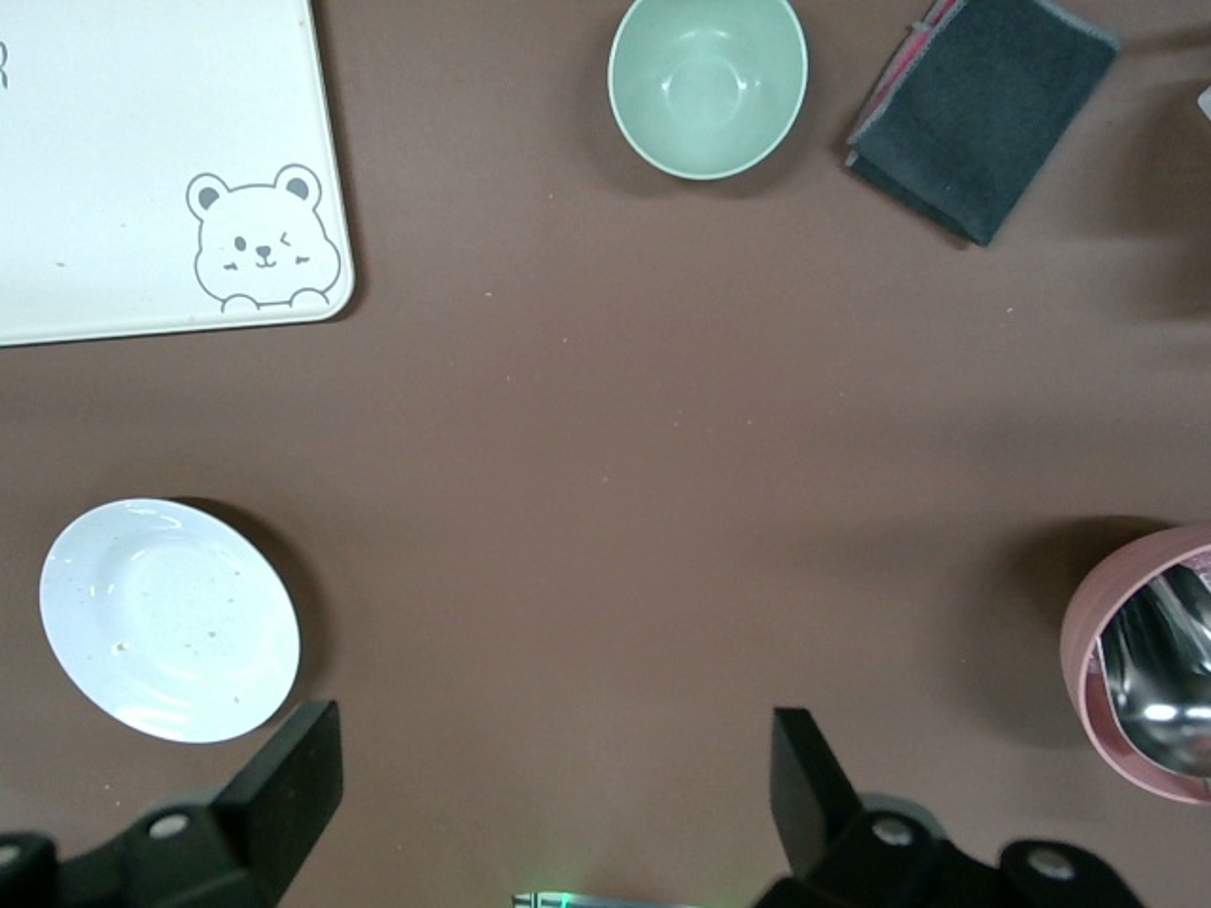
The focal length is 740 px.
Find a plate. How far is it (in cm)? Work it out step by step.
Position in the image: (171, 623)
Opposite edges: (65, 531), (274, 710)
Apparent size = sqrt((274 - 65)^2 + (710 - 531)^2) = 275 px
True size ≈ 22.2 cm
Distance = focal length * true size / apparent size = 740 * 22.2 / 275 = 59.7 cm
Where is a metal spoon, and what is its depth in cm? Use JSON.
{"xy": [1155, 644], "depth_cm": 50.8}
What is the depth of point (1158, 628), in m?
0.505
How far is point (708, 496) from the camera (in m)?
0.569
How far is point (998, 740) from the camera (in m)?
0.601
